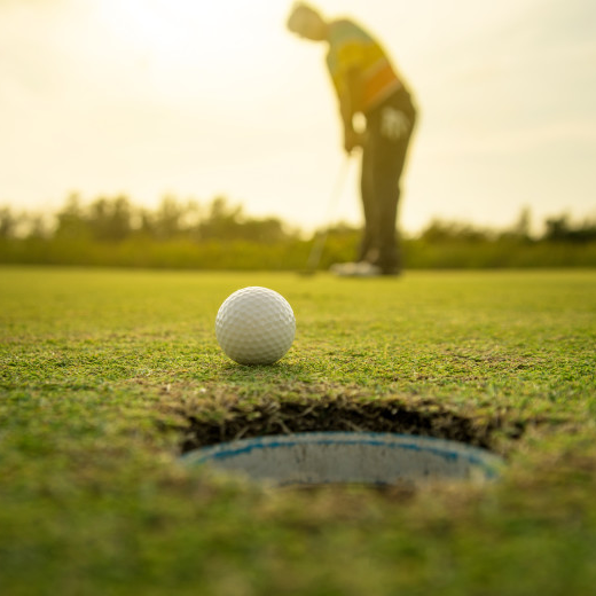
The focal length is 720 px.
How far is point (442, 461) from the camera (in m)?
0.263
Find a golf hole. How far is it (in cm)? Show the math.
Location: (344, 442)
Edges: (183, 440), (518, 436)
Apparent size = √((518 - 183)² + (440 - 436)²) = 335 px
True size ≈ 12.5 cm
Depth = focal length × true size / apparent size = 720 × 12.5 / 335 = 26.9 cm
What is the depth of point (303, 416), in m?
0.281
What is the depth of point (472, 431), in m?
0.266
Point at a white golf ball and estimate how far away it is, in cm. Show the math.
Location: (256, 326)
Edges: (217, 322), (296, 329)
Apparent size = √((296 - 217)² + (329 - 322)²) = 79 px
True size ≈ 3.7 cm
Depth = focal length × true size / apparent size = 720 × 3.7 / 79 = 33.7 cm
